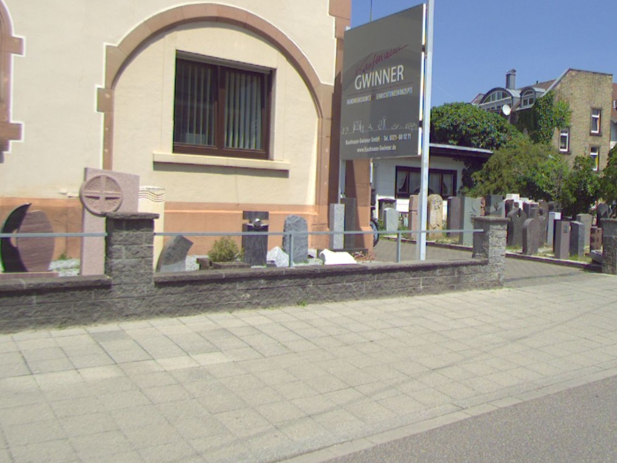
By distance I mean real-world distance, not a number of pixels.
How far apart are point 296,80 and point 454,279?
448 cm

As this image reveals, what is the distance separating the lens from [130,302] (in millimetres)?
6216

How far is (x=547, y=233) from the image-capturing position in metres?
15.3

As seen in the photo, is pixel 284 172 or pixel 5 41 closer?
pixel 5 41

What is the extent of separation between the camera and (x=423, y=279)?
831 cm

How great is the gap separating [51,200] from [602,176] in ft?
52.0

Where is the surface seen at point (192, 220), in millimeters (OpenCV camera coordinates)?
(-1821, -175, 9721)

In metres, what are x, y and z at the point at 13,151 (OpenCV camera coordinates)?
(-3.90, -1.04, 8.34)

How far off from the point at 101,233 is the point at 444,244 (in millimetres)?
10743

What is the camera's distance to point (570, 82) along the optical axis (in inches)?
1850

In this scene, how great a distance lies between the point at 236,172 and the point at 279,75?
71.7 inches

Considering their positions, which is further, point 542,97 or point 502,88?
point 502,88

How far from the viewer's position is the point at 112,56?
29.2 feet

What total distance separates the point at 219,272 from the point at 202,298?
0.33 meters

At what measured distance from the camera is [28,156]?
27.6 feet

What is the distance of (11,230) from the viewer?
253 inches

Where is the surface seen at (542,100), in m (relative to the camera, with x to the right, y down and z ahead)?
(18.68, -10.01, 46.16)

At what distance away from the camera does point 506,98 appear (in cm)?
5165

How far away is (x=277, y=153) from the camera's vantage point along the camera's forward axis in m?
10.5

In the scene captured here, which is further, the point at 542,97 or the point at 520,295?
the point at 542,97

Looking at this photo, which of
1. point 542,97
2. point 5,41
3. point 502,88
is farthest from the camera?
point 502,88

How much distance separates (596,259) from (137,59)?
31.5 ft

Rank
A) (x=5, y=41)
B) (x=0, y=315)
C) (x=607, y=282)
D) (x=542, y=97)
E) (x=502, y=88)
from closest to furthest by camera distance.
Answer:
(x=0, y=315)
(x=5, y=41)
(x=607, y=282)
(x=542, y=97)
(x=502, y=88)
